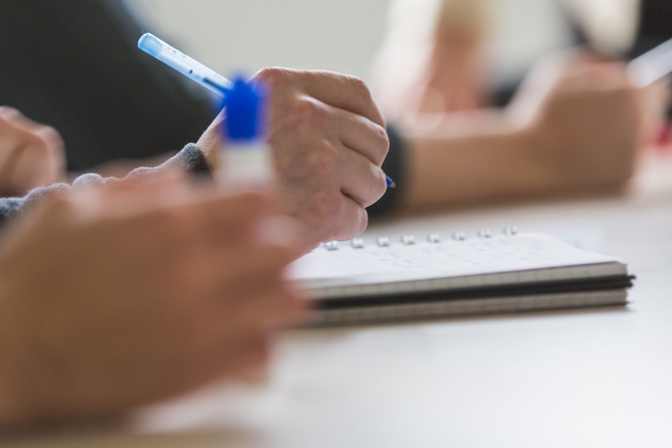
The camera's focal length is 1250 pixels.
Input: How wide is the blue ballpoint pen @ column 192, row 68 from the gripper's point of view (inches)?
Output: 0.3 inches
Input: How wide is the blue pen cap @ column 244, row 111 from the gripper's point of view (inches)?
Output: 0.6 inches
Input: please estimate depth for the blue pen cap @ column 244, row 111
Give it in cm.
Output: 47.6 centimeters
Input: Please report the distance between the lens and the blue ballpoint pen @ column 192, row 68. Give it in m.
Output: 0.545 meters
